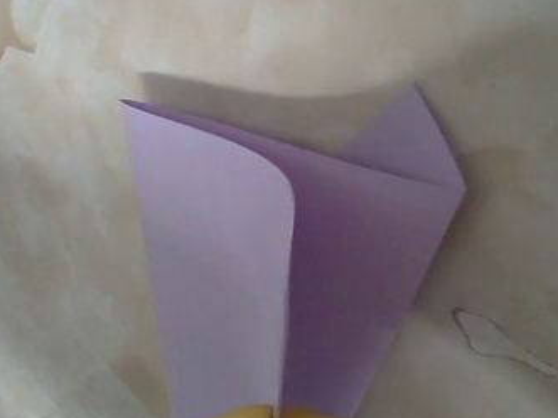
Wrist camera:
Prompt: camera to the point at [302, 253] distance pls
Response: 121 millimeters

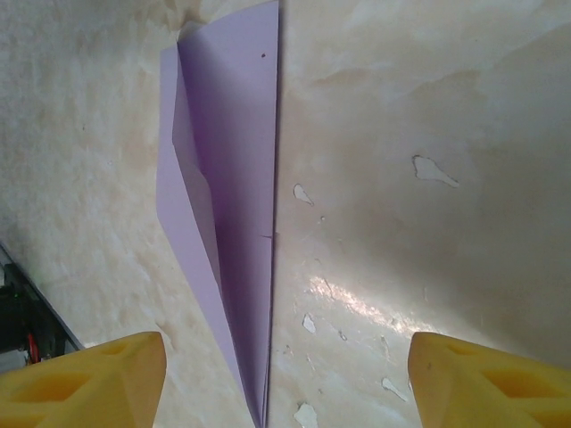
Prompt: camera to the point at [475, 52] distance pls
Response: 101 millimeters

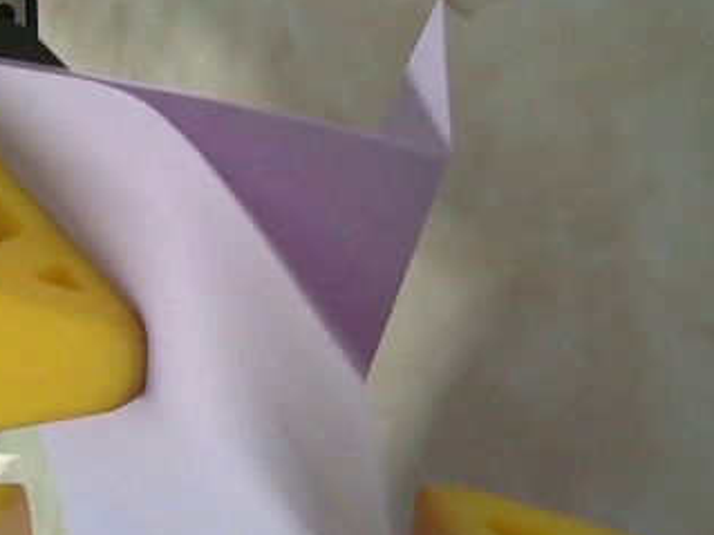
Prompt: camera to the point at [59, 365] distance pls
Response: 117 millimeters

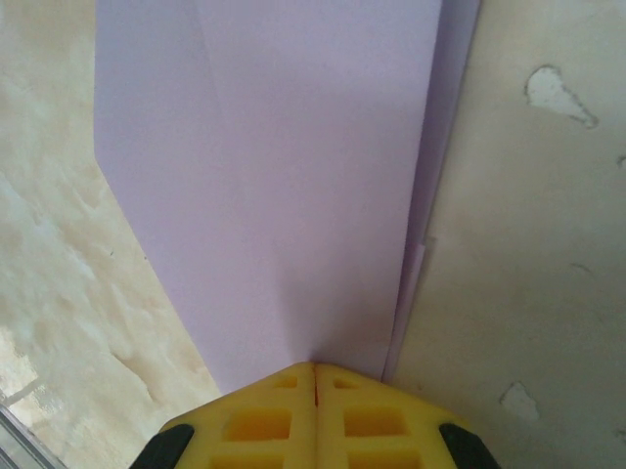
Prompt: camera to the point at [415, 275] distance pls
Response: 76 millimeters

